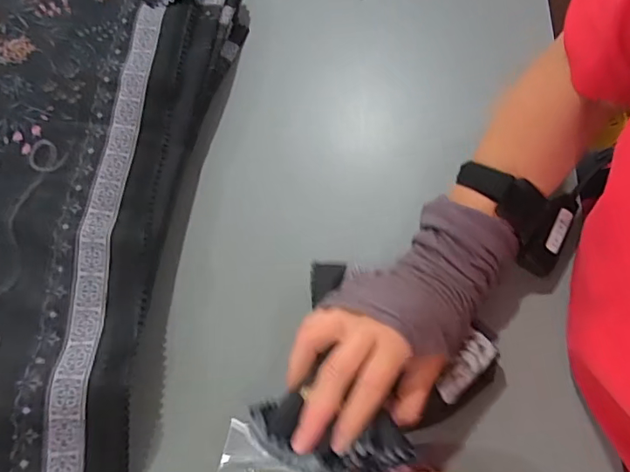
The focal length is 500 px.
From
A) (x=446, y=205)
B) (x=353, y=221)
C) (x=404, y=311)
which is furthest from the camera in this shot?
(x=353, y=221)

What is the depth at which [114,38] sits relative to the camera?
0.535 meters

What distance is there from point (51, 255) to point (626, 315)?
0.453 metres

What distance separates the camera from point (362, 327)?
0.354 m

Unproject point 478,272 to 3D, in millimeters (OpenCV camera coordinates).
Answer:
(130, 28, 381)

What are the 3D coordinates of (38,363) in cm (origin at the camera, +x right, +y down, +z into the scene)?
(-20.9, 9.6, 43.2)

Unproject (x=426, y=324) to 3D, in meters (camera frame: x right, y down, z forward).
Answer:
(0.079, 0.062, 0.347)

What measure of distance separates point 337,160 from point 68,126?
1.143 ft

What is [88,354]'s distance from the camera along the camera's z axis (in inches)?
17.28

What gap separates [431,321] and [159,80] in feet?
1.215

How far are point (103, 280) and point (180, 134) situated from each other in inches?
6.38

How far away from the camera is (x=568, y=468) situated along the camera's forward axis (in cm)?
37.7

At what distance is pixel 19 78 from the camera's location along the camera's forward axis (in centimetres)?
52.4

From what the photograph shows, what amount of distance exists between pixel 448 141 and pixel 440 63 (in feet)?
0.402

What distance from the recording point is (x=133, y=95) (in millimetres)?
513

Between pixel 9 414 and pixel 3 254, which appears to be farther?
pixel 3 254

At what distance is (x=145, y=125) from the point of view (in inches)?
20.25

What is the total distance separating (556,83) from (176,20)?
1.306 ft

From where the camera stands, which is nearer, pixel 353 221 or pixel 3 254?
pixel 3 254

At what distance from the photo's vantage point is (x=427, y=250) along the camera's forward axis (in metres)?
0.397

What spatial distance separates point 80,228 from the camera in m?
0.477

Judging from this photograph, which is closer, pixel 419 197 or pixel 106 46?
pixel 106 46

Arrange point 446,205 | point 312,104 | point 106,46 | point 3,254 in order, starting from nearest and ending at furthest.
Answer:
point 446,205, point 3,254, point 106,46, point 312,104
